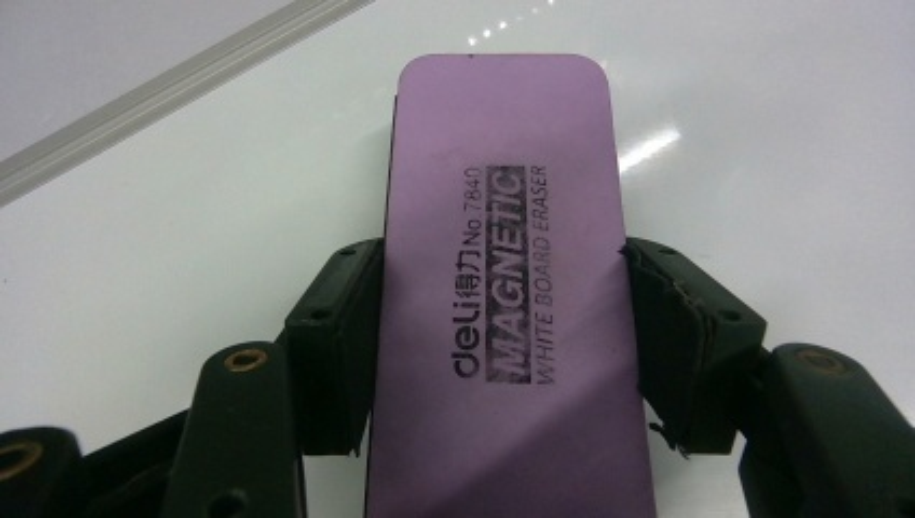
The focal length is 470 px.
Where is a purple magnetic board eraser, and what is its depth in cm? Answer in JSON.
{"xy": [510, 439], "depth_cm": 7.8}
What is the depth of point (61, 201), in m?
0.156
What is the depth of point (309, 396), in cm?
7.1
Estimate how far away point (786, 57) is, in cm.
13.9
